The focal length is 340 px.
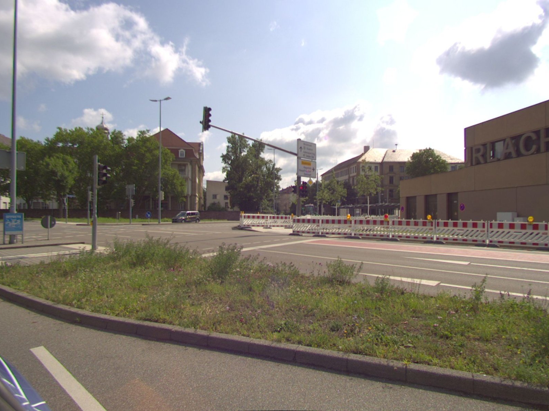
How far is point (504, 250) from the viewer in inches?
480

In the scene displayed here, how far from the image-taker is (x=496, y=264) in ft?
29.4

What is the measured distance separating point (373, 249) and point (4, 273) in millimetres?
10609

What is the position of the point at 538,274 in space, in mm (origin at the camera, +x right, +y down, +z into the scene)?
(6034, 1535, 7704)

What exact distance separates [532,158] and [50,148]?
76749 mm

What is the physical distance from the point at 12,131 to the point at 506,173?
26.9m

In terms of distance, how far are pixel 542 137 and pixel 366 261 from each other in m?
16.6

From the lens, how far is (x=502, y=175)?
2197cm

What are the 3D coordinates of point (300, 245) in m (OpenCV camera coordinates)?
(1.07, 1.60, 14.04)

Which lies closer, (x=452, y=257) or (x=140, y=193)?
(x=452, y=257)

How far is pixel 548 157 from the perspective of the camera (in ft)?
62.0

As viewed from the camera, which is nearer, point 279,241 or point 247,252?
point 247,252

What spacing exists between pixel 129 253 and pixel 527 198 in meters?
22.0

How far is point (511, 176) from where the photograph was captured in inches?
836

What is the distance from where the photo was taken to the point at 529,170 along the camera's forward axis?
20.0m

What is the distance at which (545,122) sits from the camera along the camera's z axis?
62.5 feet

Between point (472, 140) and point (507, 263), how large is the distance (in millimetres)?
18361

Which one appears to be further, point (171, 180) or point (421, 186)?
point (171, 180)

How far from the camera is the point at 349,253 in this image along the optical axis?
11.4 metres

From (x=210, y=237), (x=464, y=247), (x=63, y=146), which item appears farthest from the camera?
(x=63, y=146)

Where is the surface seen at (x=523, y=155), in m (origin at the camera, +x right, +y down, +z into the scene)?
(15.20, -2.98, 20.52)

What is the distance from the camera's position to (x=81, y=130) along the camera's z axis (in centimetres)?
7511

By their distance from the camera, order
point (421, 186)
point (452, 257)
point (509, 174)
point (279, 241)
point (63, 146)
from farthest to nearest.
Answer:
1. point (63, 146)
2. point (421, 186)
3. point (509, 174)
4. point (279, 241)
5. point (452, 257)
